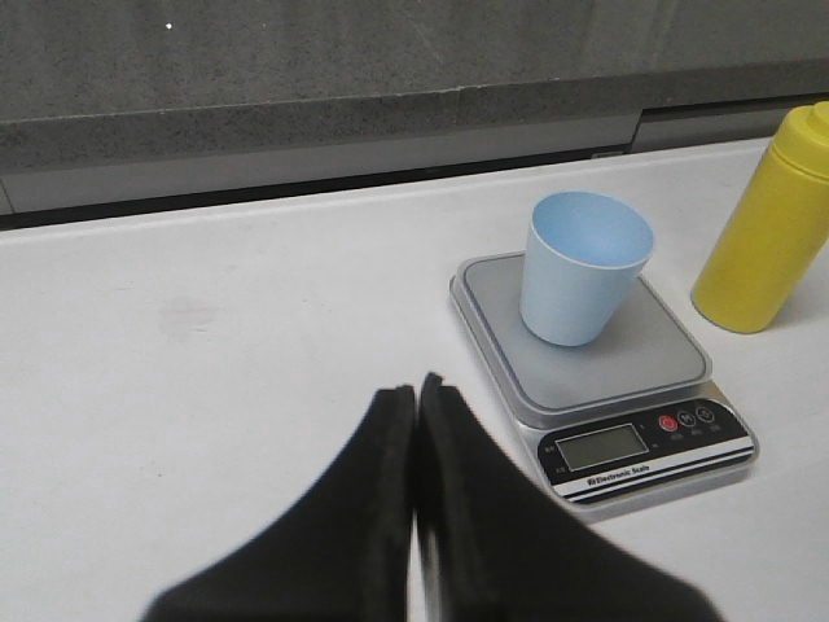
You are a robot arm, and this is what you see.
Mirror the photo across its vertical centre line. From the bottle at 775,232, which way is the cup at 588,240 now, right or left? -> Right
The gripper is over the bottle at 775,232 and must go to the cup at 588,240. Which way across the image should it move, left or right? -> Left
Hit the scale at 628,428 sideways toward the farthest side edge of the frame. Which way is that, right or left? -> Left
